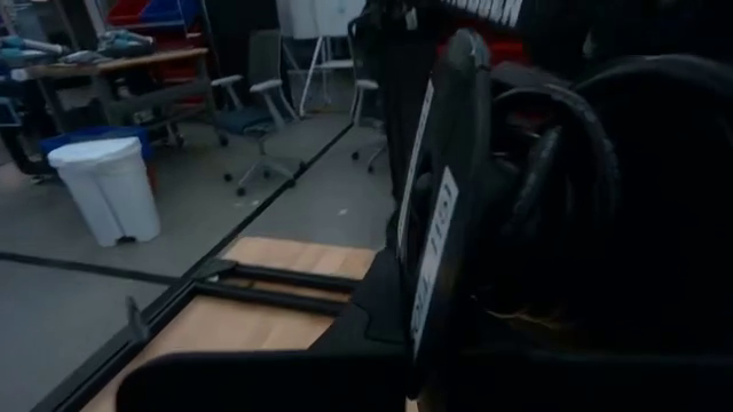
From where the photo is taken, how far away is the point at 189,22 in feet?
13.086

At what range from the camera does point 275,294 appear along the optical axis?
1.968 feet

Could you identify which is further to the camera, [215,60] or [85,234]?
[215,60]

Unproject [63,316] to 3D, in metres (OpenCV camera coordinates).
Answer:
(-1.469, 0.518, 1.763)

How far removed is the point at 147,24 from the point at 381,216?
3.646 m

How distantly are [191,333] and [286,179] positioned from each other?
2.542 m

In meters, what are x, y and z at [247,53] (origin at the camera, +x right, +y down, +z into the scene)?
(-0.943, -1.219, 2.880)

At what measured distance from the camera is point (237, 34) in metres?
3.892

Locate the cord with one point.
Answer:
[550, 143]

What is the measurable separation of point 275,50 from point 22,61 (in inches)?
76.68

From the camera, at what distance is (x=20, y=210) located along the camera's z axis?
2.844 meters

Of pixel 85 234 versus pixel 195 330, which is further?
pixel 85 234

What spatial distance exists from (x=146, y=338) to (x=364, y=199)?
7.075 ft

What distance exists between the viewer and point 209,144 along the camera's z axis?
4059 millimetres

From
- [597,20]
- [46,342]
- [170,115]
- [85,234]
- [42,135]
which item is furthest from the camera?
[170,115]

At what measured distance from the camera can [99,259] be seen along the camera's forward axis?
217.7 centimetres

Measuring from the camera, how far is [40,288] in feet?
6.439

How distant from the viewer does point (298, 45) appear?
4.557 m
